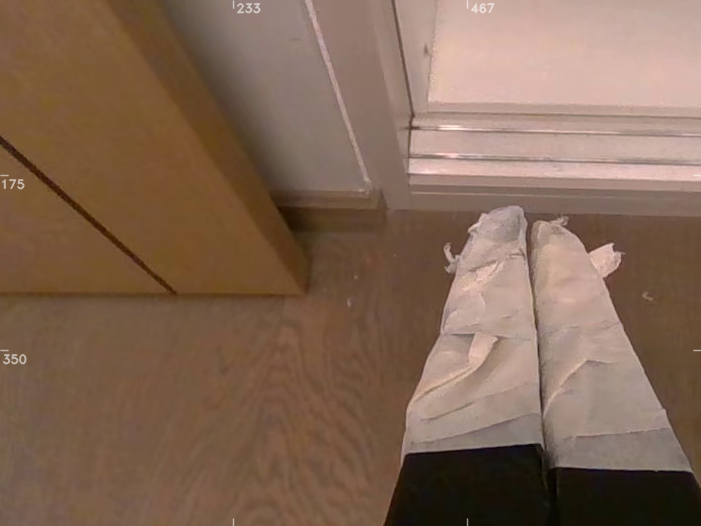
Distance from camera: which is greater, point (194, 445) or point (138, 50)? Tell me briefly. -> Point (194, 445), by depth.
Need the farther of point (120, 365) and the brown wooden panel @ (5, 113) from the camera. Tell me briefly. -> Point (120, 365) is the farther one.
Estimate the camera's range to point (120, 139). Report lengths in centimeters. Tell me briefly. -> 51.3cm or so.
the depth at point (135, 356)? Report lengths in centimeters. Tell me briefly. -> Roughly 80.1cm.
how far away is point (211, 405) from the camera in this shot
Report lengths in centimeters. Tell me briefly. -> Approximately 75.5cm.
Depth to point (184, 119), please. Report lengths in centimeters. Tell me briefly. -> Roughly 48.2cm from the viewpoint.
